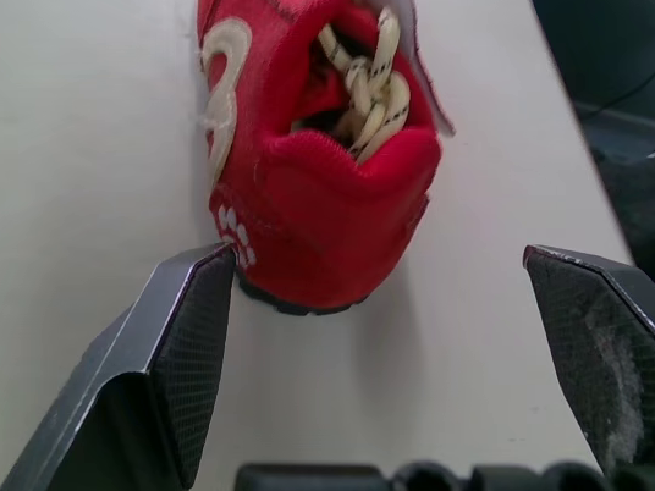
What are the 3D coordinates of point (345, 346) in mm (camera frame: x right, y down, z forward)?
(5, 31, 144)

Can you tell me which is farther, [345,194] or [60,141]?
[60,141]

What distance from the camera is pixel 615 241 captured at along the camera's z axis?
198 mm

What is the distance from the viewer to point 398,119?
12.2 cm

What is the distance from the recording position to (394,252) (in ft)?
0.425

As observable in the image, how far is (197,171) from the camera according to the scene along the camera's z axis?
0.520ft

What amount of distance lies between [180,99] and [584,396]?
0.504ft

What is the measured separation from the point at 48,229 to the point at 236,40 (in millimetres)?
77

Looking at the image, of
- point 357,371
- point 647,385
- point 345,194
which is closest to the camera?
point 647,385

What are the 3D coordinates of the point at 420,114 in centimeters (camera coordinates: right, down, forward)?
(2.5, -3.5, 12.7)

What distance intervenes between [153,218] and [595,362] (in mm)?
124

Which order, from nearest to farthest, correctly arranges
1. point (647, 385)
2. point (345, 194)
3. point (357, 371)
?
point (647, 385)
point (345, 194)
point (357, 371)

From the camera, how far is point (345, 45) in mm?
123

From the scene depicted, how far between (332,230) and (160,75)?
0.345ft

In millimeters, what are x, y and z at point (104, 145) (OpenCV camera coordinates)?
(-73, -32, 155)

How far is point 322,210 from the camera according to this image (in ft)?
0.345

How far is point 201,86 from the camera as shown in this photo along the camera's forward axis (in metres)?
0.175

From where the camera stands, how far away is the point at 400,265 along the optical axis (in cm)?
16.0

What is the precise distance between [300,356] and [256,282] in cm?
2.5

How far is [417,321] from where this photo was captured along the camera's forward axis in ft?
0.502

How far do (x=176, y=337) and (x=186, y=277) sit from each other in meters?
0.013

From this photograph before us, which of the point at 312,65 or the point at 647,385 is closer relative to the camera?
the point at 647,385

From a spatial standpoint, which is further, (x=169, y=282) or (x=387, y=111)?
(x=387, y=111)
